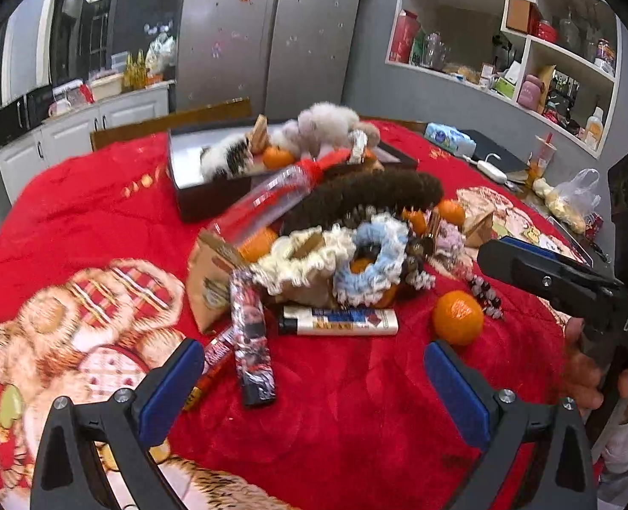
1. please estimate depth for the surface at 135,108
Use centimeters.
Its depth is about 113.4 cm.
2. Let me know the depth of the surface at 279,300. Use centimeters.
17.1 cm.
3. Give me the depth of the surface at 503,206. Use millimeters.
401 mm from the camera.
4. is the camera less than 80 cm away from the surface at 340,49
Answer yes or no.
no
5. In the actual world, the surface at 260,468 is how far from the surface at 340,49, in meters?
About 1.663 m, straight-line.
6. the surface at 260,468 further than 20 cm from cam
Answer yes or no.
no
